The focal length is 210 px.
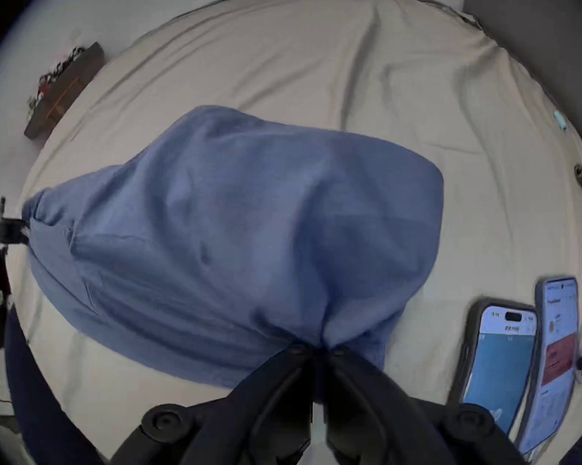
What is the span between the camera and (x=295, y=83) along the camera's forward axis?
0.539 feet

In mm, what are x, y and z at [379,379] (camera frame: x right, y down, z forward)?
(30, 53, 58)

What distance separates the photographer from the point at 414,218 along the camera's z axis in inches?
4.11

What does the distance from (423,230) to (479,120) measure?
0.15 metres

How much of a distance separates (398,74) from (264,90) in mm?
134

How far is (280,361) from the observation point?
2.98 inches

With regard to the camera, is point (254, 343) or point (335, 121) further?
point (335, 121)

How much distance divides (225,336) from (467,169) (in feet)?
0.65

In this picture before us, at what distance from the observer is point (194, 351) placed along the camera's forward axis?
0.11 m

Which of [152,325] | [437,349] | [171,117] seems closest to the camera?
[437,349]

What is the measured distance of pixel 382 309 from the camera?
0.304ft

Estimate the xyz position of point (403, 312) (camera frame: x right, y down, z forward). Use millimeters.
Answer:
(61, 43, 99)

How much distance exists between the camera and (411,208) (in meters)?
0.11

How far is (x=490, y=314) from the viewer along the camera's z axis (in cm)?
8.0

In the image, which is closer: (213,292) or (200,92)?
(213,292)

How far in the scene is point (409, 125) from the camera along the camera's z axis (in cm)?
13.1

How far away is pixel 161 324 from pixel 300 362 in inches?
3.88

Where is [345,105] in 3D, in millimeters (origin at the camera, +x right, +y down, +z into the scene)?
(40, -102, 144)

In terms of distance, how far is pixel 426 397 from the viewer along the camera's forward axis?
0.257 feet

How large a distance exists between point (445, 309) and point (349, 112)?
15.1 cm

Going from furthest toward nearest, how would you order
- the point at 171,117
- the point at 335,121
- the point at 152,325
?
1. the point at 171,117
2. the point at 335,121
3. the point at 152,325

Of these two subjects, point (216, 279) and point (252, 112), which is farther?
point (252, 112)

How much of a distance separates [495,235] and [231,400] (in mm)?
171
